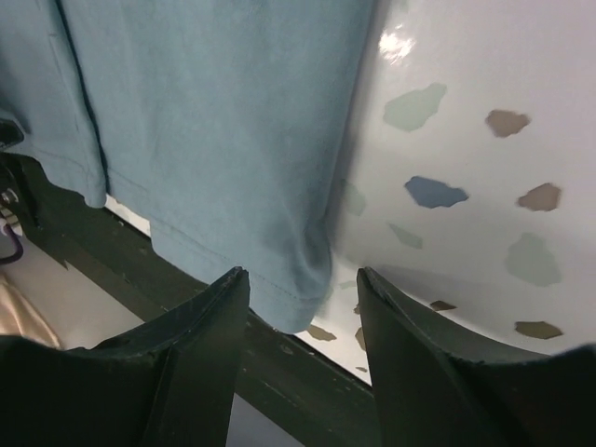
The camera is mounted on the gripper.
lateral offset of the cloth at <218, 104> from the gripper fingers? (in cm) 3.2 centimeters left.
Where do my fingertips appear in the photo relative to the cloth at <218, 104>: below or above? Below.
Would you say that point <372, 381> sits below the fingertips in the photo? Yes.
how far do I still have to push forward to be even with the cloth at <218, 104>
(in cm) 4.5 centimeters.
